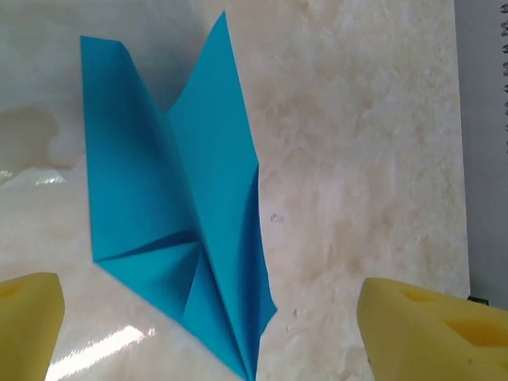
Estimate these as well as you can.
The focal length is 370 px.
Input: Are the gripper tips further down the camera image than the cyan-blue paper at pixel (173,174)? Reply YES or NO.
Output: YES.
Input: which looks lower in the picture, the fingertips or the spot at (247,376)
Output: The spot at (247,376) is lower in the picture.
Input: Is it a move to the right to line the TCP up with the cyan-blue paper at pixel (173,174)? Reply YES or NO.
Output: NO
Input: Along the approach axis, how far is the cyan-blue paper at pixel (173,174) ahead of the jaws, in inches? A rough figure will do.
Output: It's 4in.
